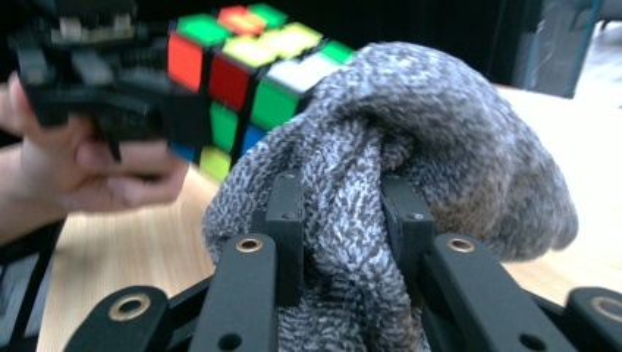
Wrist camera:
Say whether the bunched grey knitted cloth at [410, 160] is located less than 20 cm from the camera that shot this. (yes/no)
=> Yes
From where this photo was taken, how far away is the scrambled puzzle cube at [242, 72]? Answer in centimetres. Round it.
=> 10
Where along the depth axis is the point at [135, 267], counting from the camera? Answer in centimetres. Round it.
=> 27
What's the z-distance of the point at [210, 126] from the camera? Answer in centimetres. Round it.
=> 12
